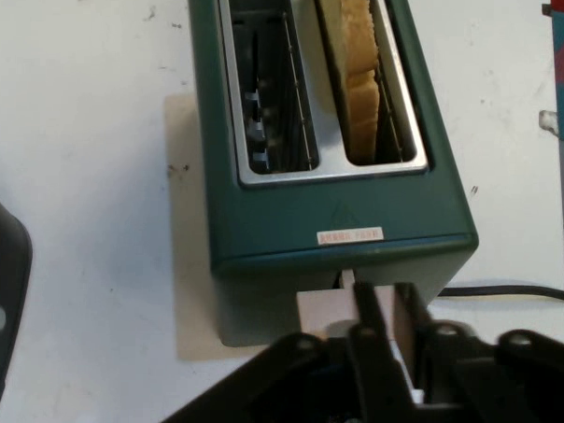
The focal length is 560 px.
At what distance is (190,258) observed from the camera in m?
0.414

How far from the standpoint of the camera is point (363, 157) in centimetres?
30.2

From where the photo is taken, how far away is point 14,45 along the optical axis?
492 mm

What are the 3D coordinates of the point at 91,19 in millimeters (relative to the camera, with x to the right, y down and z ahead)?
(-169, -171, 507)

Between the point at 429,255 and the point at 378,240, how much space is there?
0.025 m

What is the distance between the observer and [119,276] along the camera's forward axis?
0.406 metres

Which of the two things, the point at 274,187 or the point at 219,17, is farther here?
the point at 219,17

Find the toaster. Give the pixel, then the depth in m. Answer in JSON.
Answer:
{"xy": [332, 217], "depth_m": 0.255}

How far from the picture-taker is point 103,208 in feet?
1.407

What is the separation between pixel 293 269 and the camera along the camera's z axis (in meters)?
0.249

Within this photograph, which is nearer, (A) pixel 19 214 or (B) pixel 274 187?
(B) pixel 274 187

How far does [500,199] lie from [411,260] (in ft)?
0.729

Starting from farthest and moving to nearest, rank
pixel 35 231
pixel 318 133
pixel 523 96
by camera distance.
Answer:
pixel 523 96
pixel 35 231
pixel 318 133

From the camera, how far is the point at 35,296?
39.8cm

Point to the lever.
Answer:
(322, 312)

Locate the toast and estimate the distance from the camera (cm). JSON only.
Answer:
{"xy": [356, 76], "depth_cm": 26.1}

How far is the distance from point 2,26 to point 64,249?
22.6 centimetres

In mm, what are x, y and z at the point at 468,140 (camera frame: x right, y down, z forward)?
(154, -59, 468)

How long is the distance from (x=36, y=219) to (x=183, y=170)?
0.371 feet

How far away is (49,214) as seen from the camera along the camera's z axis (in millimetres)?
426
